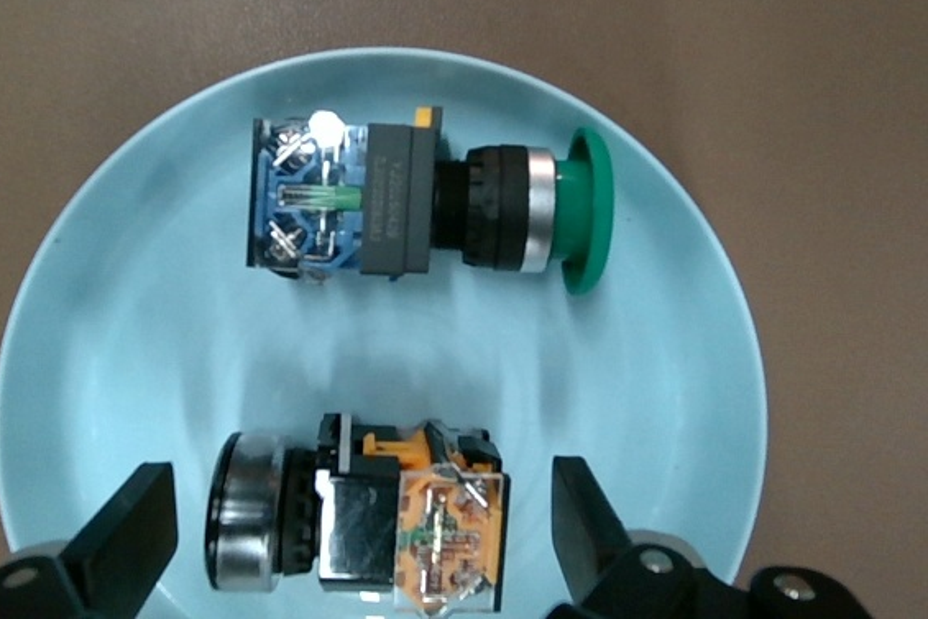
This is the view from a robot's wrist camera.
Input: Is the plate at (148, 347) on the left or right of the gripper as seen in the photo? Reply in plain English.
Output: That's left.
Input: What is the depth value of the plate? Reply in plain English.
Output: It's about 6.5 in away.
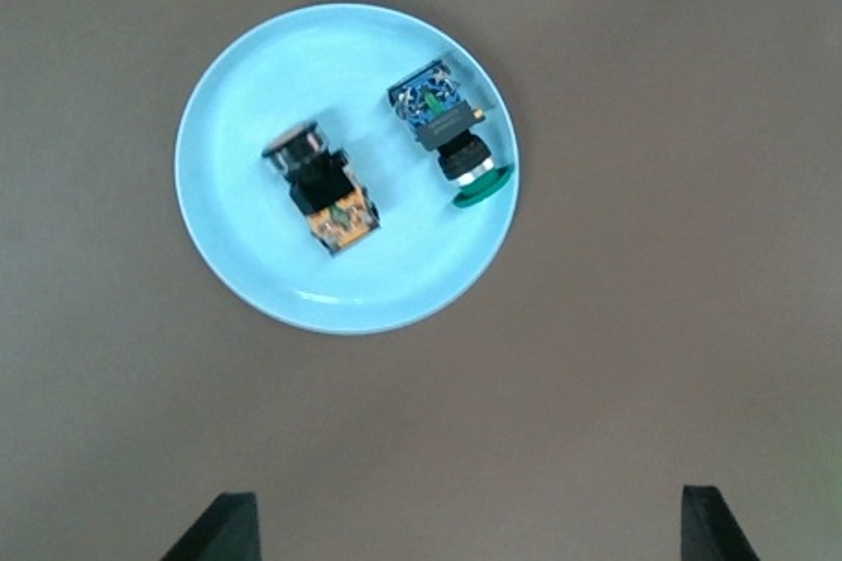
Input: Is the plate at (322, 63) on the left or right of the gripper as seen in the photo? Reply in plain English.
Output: That's left.
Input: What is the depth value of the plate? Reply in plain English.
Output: It's about 15.3 in away.
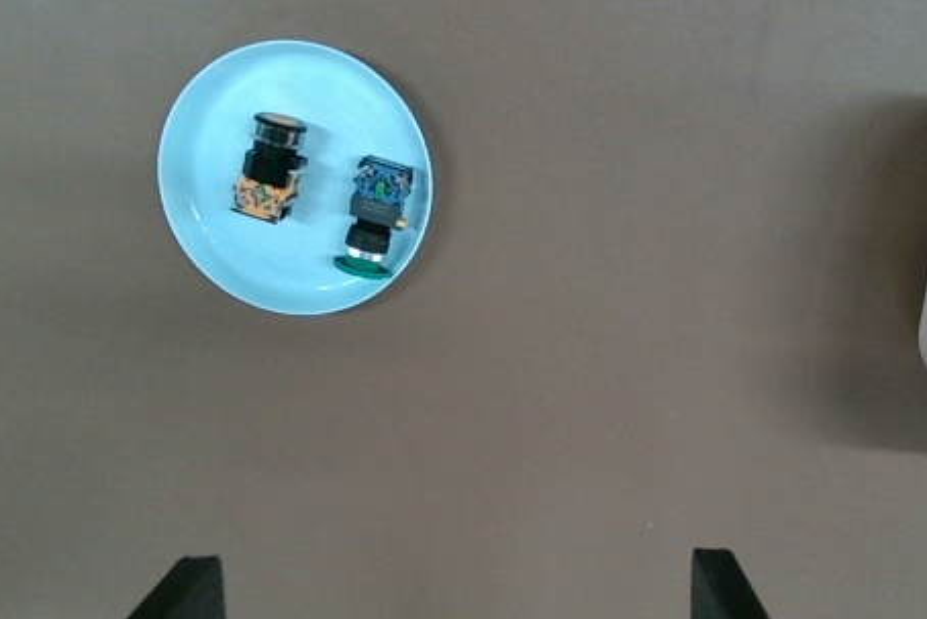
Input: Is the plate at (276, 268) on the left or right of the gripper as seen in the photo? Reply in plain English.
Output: That's left.
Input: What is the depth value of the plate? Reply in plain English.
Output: It's about 22.0 in away.
